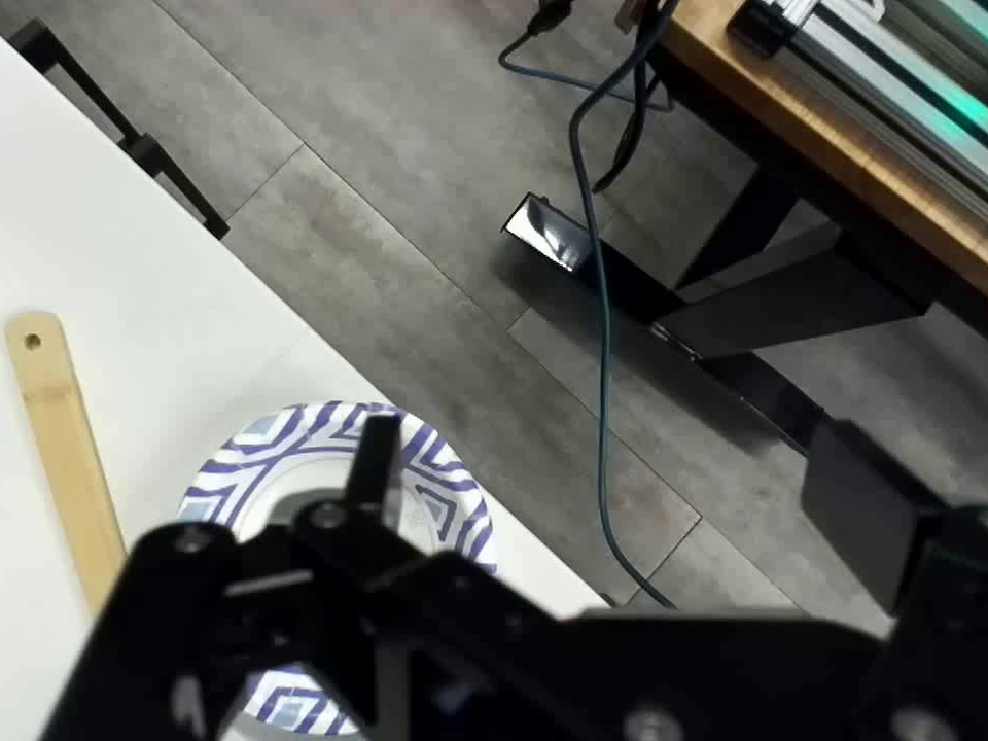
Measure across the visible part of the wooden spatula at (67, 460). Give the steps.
Physical size ~ 2.7 cm
Endpoints: (42, 468), (98, 452)
Size in pixels = sqrt((98 - 42)**2 + (468 - 452)**2) = 58 px
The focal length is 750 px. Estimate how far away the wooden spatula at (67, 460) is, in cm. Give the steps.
Depth = focal length * physical size / size in pixels = 750 * 2.7 / 58 = 34.9 cm
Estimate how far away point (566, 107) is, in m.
1.31
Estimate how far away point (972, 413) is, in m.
1.33
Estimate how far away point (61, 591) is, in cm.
36.8
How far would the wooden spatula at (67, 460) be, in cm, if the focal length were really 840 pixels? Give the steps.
Depth = focal length * physical size / size in pixels = 840 * 2.7 / 58 = 39.1 cm
